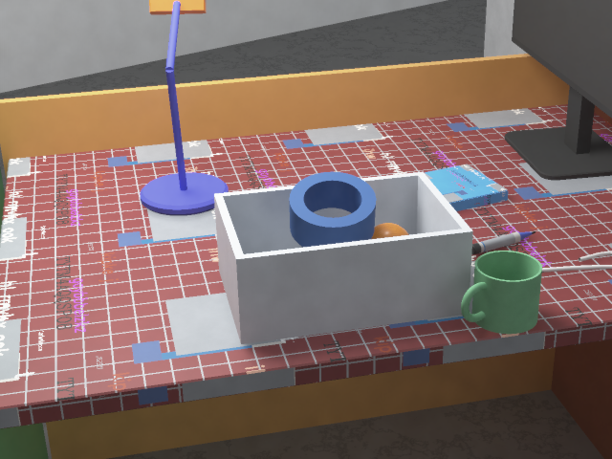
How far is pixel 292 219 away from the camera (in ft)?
4.310

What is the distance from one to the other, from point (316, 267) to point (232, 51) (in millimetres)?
3882

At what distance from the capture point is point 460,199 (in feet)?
5.255

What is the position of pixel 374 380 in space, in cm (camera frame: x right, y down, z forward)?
(15.1, 33.4, 224.2)

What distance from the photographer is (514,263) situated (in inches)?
51.86

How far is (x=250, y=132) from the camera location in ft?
6.326

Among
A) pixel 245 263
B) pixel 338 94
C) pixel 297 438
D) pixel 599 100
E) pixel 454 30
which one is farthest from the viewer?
pixel 454 30

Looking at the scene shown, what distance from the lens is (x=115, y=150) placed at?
187.4 centimetres

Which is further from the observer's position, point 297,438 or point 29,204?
point 297,438

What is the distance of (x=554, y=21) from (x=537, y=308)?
2.346ft

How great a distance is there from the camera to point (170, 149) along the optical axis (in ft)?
6.144

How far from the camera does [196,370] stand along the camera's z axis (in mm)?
1215

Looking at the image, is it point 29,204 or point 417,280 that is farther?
point 29,204

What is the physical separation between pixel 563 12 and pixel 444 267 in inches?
27.31

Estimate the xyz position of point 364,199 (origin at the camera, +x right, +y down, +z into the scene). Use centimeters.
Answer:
(7.6, -3.9, 131.5)

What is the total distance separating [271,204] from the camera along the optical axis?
1.402 metres

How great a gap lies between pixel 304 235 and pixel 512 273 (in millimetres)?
277
